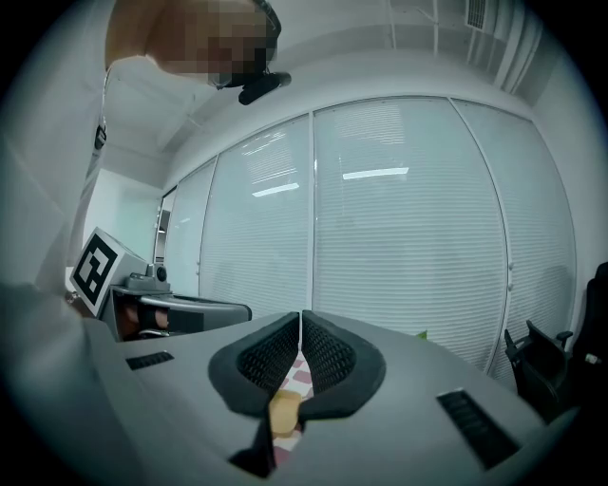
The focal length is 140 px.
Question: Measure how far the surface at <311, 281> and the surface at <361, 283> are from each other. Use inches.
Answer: 9.9 inches

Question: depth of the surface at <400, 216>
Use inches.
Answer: 24.5 inches

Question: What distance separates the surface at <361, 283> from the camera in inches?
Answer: 25.8 inches

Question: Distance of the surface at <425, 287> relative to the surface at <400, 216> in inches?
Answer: 14.0 inches

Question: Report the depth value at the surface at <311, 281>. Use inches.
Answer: 28.4 inches

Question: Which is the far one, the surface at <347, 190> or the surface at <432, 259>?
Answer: the surface at <347, 190>

